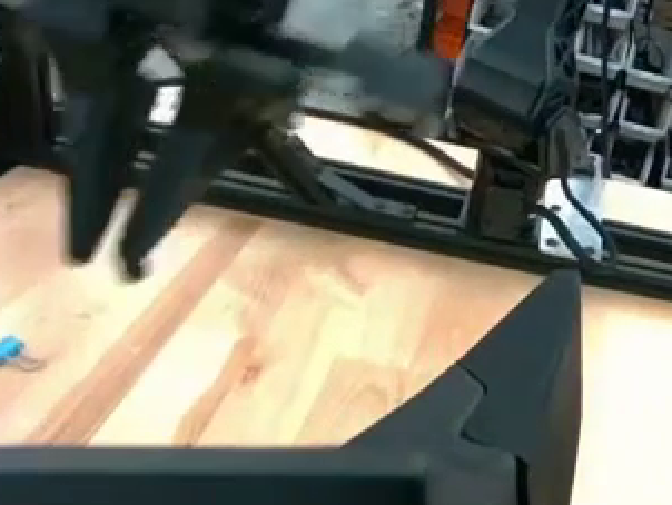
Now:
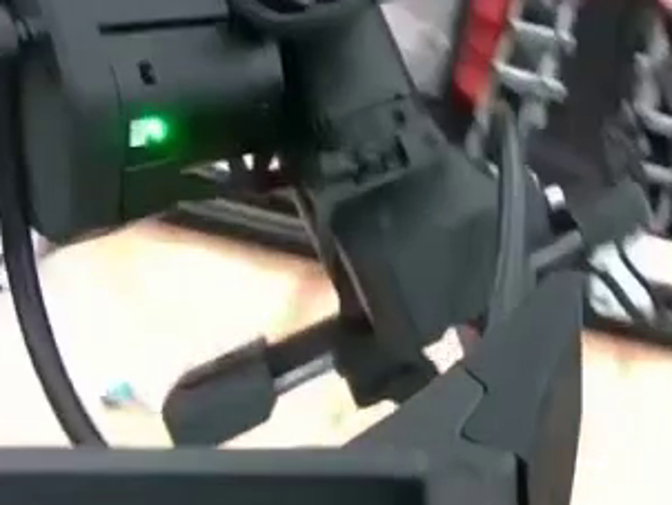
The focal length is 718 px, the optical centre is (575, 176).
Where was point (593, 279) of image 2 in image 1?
[541, 221]
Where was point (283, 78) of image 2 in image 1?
moved
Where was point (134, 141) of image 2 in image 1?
moved
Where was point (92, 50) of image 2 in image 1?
moved
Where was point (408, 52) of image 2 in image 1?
[383, 19]
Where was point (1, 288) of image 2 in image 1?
out of view
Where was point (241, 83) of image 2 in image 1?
moved
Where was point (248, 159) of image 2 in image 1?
moved
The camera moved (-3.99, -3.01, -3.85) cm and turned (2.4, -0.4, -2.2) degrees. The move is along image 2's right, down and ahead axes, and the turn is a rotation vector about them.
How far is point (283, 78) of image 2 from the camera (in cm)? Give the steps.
In image 1: it moved, so can't triangulate
Depth by eye ≈ 22.8 cm
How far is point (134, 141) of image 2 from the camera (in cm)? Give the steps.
In image 1: it moved, so can't triangulate
Depth by eye ≈ 18.0 cm
